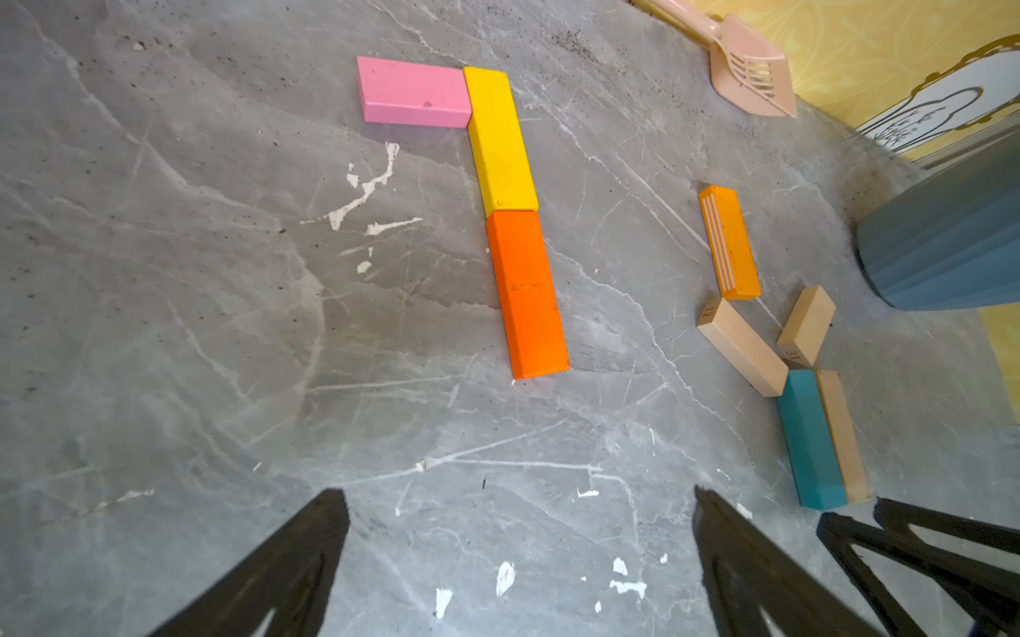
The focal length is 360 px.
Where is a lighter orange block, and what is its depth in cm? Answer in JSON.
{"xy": [720, 206], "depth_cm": 28.5}
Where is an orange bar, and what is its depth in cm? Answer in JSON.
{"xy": [536, 341], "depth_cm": 19.1}
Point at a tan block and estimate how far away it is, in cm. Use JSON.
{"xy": [830, 386], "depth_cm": 27.4}
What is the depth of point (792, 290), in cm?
31.9
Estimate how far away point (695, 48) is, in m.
0.361
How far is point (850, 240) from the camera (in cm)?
38.4
